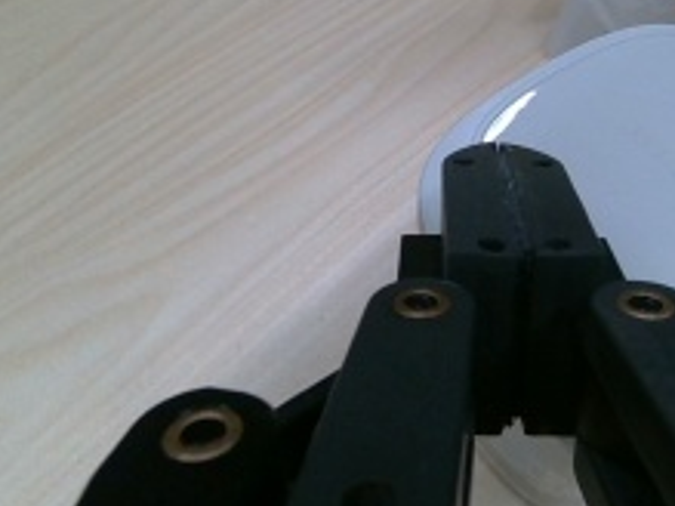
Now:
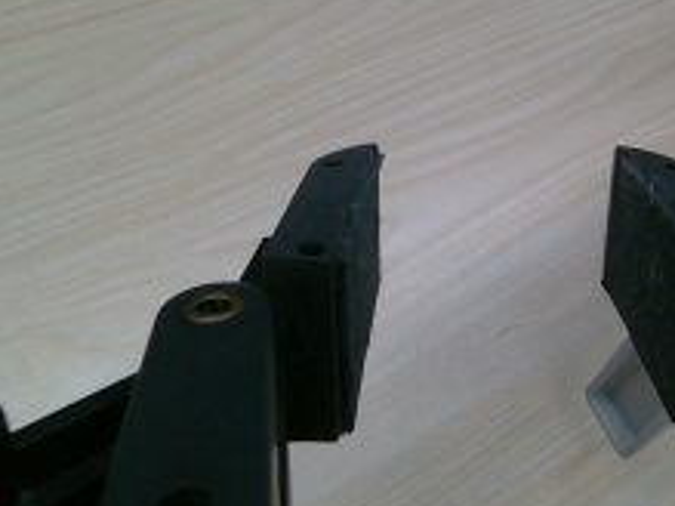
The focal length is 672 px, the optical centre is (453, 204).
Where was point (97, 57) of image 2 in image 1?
out of view
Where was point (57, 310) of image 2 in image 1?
out of view
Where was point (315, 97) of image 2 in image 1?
[65, 164]
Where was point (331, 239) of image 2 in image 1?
on the gripper
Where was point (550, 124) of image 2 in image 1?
[332, 144]
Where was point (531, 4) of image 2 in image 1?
[308, 4]
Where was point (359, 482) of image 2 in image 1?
out of view
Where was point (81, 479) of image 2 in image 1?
on the gripper
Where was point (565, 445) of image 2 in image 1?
out of view
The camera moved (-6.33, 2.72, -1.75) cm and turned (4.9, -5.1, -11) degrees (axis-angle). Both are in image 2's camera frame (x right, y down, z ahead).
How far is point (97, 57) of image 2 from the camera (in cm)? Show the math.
Same point in image 1: out of view, so can't triangulate
Depth ≈ 28.9 cm
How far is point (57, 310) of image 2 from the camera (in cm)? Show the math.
Same point in image 1: out of view, so can't triangulate
Depth ≈ 21.8 cm
